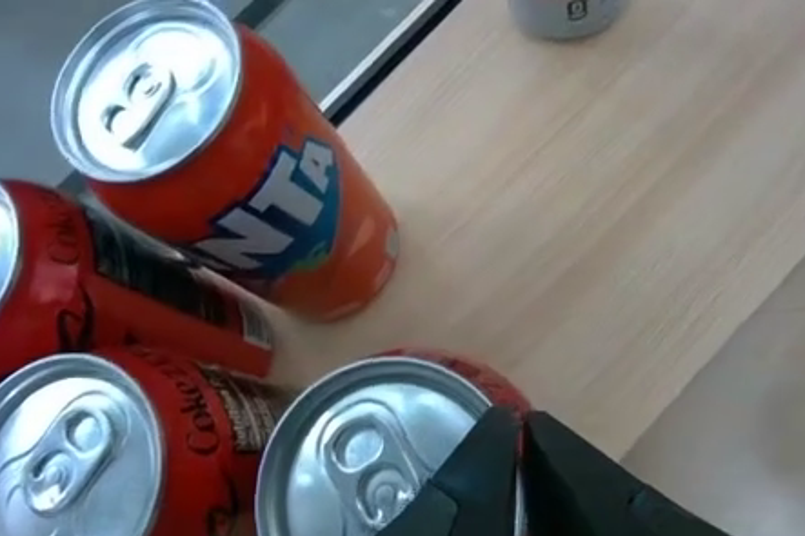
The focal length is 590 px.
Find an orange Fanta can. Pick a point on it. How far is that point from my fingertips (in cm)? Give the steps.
Where the fingertips would meet: at (519, 435), depth: about 11.0 cm
Orange Fanta can: at (224, 155), depth: about 14.5 cm
Ahead = object depth - fingertip depth = 14.5 - 11.0 = 3.5 cm
Right of the fingertips: about -7.0 cm
Down from the fingertips: about -6.3 cm
Straight-line distance = sqrt(ahead^2 + right^2 + down^2) = sqrt(3.5^2 + (-7.0)^2 + (-6.3)^2) = 10.0 cm
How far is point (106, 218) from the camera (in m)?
0.17
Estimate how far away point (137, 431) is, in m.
0.13
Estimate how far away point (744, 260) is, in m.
0.23
